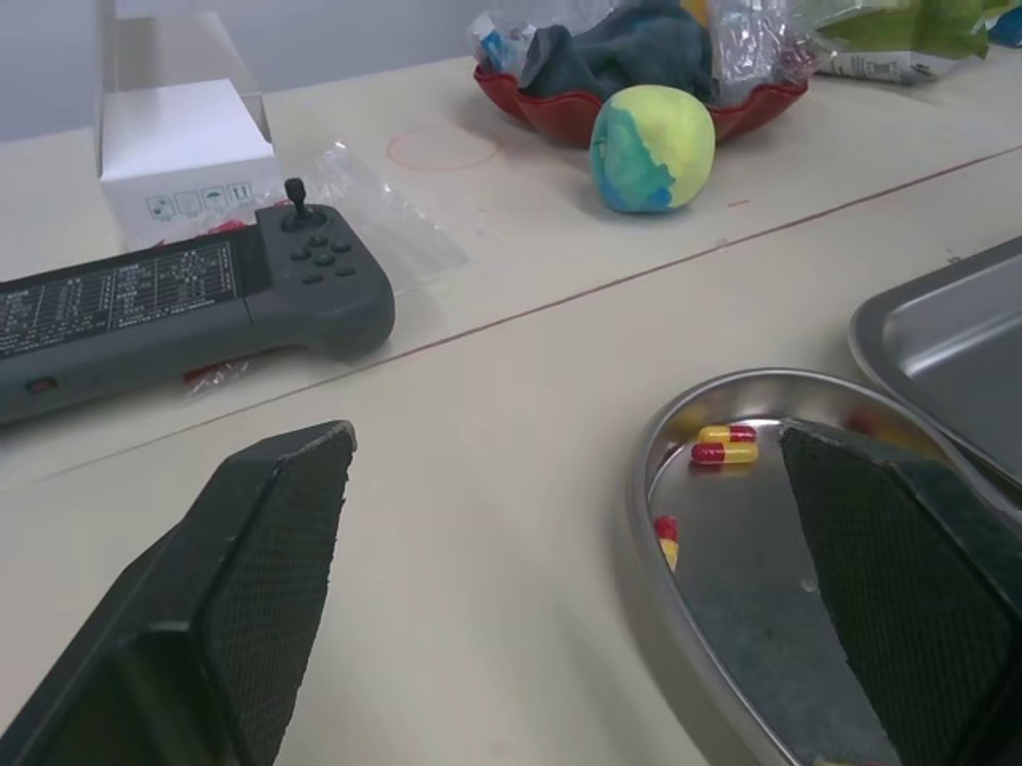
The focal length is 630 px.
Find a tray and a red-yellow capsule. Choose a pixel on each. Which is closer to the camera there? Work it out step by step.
Tray: at (938, 339), depth ≈ 26.7 cm
Red-yellow capsule: at (719, 454), depth ≈ 22.3 cm
Depths: 22.3 < 26.7
Closer to the camera: red-yellow capsule
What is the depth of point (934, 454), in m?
0.20
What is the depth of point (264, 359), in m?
0.28
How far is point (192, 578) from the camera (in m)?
0.06
